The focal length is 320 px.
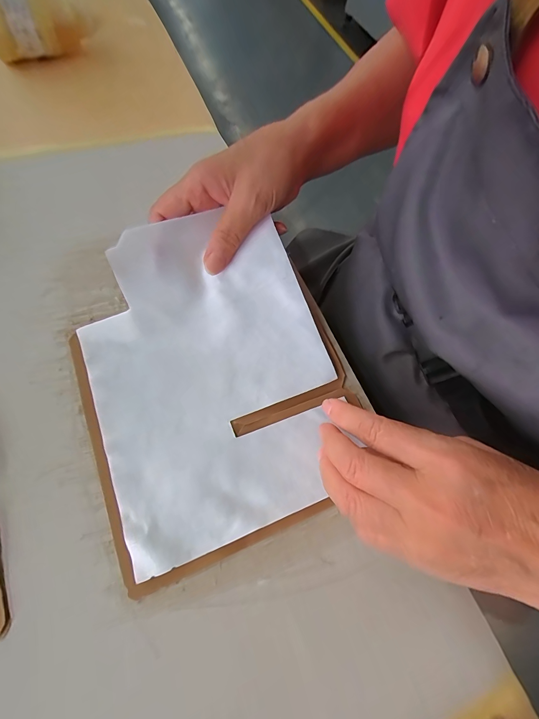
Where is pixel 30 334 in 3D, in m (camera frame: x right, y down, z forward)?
(-0.188, -0.020, 0.250)

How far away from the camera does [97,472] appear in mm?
216

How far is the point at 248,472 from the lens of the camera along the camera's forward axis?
0.227 meters

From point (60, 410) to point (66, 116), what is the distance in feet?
1.786

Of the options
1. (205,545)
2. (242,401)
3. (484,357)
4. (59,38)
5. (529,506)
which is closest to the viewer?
(529,506)

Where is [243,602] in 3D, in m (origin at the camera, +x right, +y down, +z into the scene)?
(-0.016, 0.151, 0.198)

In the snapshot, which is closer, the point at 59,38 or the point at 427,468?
the point at 427,468

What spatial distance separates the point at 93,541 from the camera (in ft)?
0.656

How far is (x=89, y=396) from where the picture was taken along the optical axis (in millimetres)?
235

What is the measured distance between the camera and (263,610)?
0.198 meters

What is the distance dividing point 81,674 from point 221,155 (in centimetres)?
33.6

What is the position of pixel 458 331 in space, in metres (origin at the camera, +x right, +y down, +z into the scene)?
(0.114, -0.017, 0.192)

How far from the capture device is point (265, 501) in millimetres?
220

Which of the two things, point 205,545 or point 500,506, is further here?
point 205,545

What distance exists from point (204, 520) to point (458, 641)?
0.588 ft

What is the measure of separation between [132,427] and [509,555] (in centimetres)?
23.0

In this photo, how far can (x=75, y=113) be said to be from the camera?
0.523 m

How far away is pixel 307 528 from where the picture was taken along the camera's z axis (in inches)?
8.59

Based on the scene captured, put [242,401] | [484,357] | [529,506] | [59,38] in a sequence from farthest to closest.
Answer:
[59,38], [242,401], [484,357], [529,506]

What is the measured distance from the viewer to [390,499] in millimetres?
167

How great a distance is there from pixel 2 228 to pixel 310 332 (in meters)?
0.295

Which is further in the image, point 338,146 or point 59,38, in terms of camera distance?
point 59,38

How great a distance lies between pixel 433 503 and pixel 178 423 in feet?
0.553
